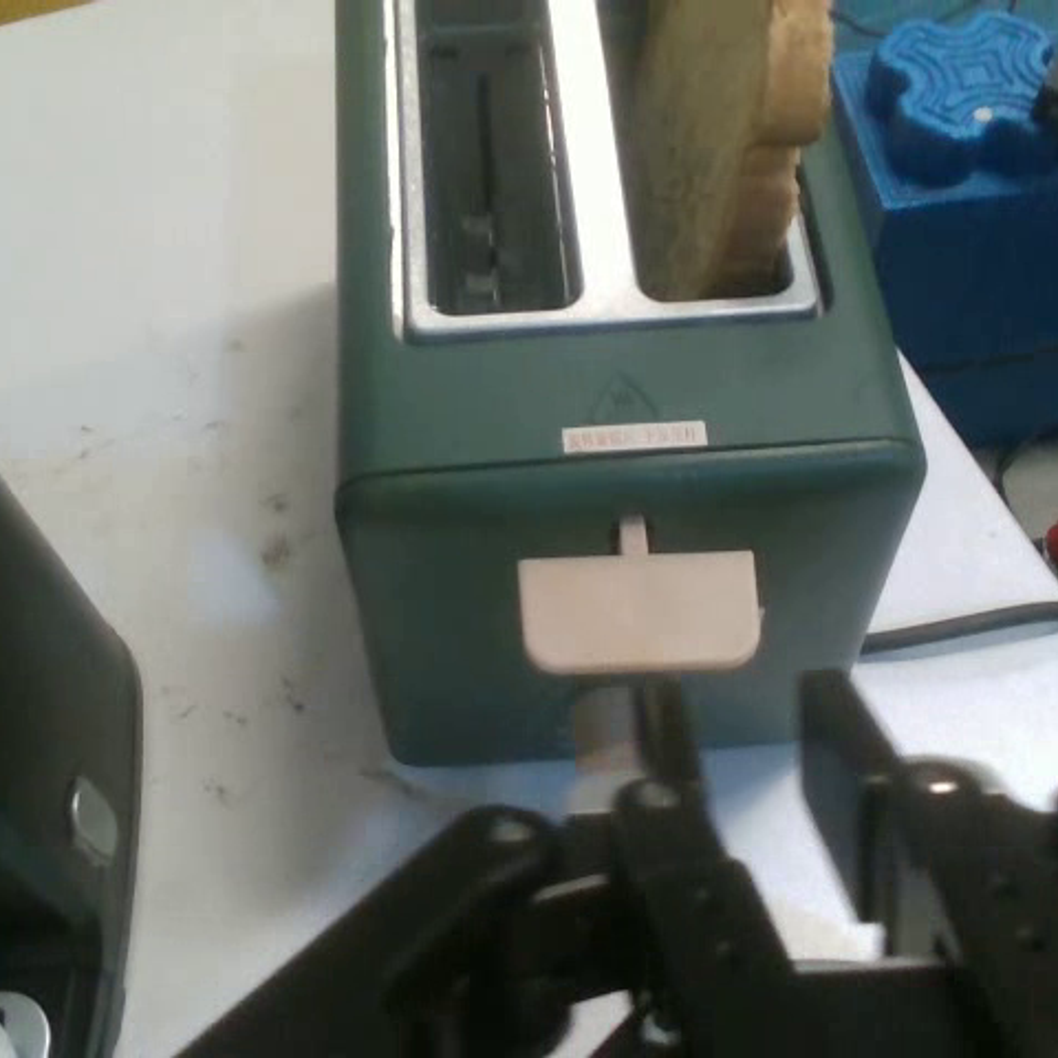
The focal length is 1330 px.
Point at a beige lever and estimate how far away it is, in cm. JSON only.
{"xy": [633, 611], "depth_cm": 28.3}
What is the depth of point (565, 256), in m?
0.33
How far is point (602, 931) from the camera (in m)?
0.14
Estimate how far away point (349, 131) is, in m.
0.34
